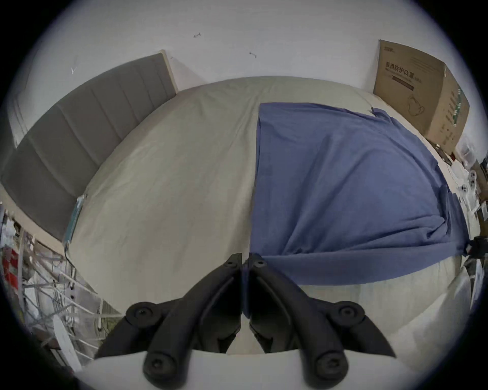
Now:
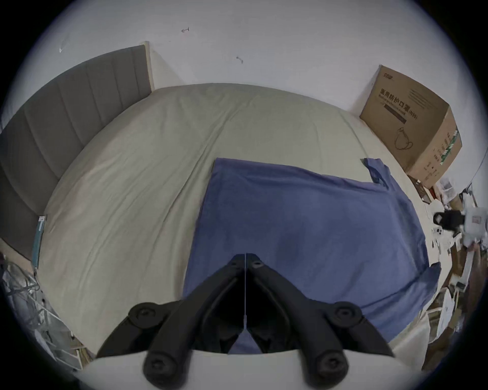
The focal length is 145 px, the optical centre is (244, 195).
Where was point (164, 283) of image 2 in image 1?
[225, 207]
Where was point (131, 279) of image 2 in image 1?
[189, 212]
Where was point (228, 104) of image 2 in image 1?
[253, 90]
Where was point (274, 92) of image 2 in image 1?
[290, 79]
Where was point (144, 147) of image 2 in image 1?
[189, 125]
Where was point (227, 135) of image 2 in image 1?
[260, 109]
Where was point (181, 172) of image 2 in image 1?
[228, 134]
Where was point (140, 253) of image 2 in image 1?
[200, 189]
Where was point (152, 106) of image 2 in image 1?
[183, 102]
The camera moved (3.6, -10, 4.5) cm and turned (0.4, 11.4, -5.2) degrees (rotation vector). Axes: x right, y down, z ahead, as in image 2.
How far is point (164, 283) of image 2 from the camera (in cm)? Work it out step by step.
In image 1: (225, 207)
Lens distortion: too large to triangulate
Estimated depth ≈ 14.8 cm
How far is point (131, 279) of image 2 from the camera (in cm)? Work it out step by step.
In image 1: (189, 212)
Lens distortion: too large to triangulate
Estimated depth ≈ 14.0 cm
